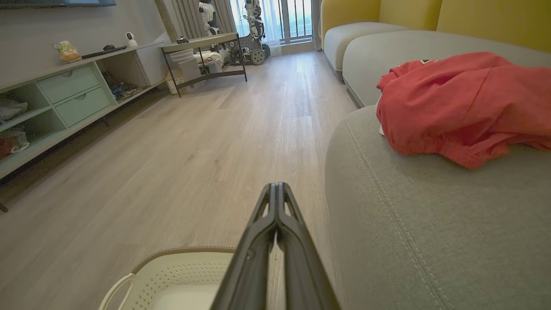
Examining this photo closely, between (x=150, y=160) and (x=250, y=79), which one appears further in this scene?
(x=250, y=79)

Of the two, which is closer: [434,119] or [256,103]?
[434,119]

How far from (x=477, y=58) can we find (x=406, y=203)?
8.15 inches

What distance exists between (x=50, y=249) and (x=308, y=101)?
4.973 feet

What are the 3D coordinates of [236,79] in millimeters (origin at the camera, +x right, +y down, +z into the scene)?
(-444, -879, 2493)

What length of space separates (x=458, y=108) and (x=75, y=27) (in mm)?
2549

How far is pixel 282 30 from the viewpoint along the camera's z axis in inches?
139.56

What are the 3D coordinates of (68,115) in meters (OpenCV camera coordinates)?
(-1.302, -0.249, 1.314)

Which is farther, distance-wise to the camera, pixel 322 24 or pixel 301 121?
pixel 322 24

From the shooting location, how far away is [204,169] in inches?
40.32

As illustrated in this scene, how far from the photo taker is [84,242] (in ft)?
2.477

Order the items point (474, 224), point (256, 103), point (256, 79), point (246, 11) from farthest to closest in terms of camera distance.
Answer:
point (246, 11)
point (256, 79)
point (256, 103)
point (474, 224)

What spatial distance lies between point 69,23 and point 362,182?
2.473 metres

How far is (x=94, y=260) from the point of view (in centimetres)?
68.0

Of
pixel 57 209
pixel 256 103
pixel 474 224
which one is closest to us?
pixel 474 224

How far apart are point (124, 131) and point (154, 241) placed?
4.159ft

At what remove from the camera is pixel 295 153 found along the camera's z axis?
101.4 cm

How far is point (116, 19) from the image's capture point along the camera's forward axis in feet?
6.869

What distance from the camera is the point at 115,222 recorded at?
0.814 metres

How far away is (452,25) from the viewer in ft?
3.970

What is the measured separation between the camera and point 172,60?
2102 mm

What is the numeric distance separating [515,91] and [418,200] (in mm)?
145

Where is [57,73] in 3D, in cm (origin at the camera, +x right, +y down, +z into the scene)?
(-130.8, -49.0, 124.3)
